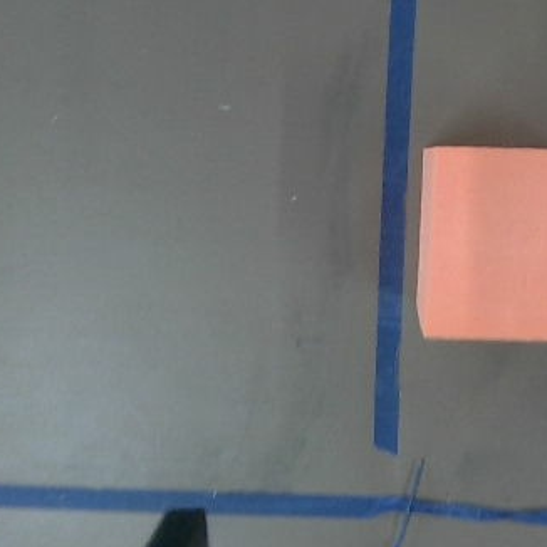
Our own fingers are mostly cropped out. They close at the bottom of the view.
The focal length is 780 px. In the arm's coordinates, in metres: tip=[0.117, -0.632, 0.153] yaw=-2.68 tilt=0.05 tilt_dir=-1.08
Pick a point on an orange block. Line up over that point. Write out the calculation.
Orange block: at (515, 218)
Going straight down, the gripper lands at: (414, 366)
Offset right in the picture ~ 0.029 m
Offset up in the picture ~ 0.061 m
Picture right, in the arm's axes = (cos(yaw), sin(yaw)) = (cos(-2.68), sin(-2.68)) = (-0.895, -0.445)
Picture up, in the arm's axes = (-sin(yaw), cos(yaw)) = (0.445, -0.895)
Move = offset right * picture right + offset up * picture up = 0.029 * (-0.895, -0.445) + 0.061 * (0.445, -0.895) = (0.001, -0.068) m
Goal = tip + move = (0.117, -0.632) + (0.001, -0.068) = (0.118, -0.700) m
Distance to move = sqrt(0.001**2 + (-0.068)**2) = 0.068 m
Lined up before moving (within 0.02 m)? 0.068 >= 0.02, so no
